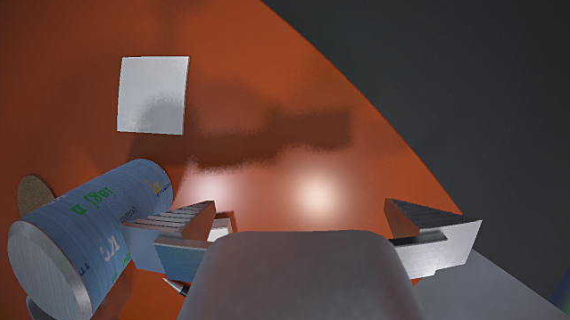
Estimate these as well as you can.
The gripper's remaining advance to be level with the tile at 152,94 is 4.7 centimetres.
The gripper's remaining advance to be level with the surface at 349,148 is 6.8 centimetres.
The gripper's remaining advance to be level with the surface at 193,100 is 5.5 centimetres.
